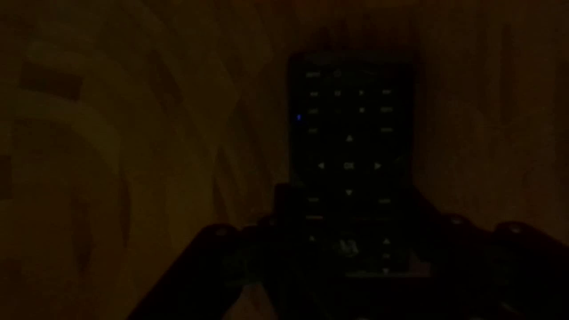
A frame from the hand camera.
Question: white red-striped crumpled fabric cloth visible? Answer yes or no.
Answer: no

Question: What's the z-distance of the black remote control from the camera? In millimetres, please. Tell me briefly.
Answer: 144 millimeters from the camera.

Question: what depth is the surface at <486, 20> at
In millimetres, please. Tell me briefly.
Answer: Roughly 139 millimeters from the viewpoint.

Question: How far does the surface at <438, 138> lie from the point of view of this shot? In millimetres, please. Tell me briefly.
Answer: The camera is 159 millimeters from the surface at <438, 138>.

